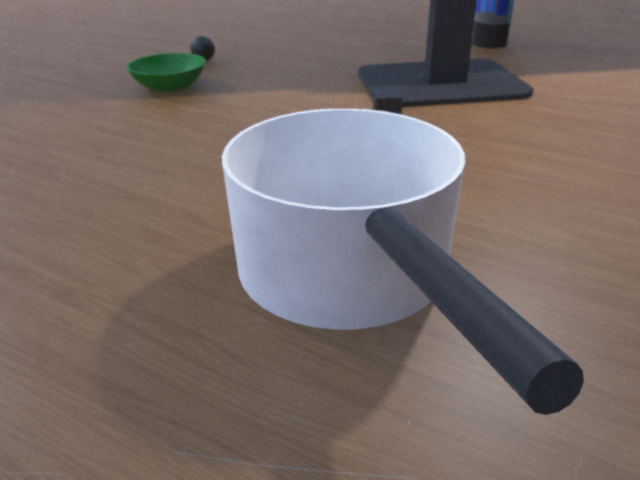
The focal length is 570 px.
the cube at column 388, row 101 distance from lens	27.2 inches
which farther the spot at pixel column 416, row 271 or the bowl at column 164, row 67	the bowl at column 164, row 67
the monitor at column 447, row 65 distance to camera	30.9 inches
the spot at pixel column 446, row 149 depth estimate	17.0 inches
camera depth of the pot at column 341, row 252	13.9 inches
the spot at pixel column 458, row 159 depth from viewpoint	15.9 inches
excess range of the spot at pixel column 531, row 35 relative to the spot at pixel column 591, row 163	18.2 inches
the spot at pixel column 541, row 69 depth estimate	34.8 inches
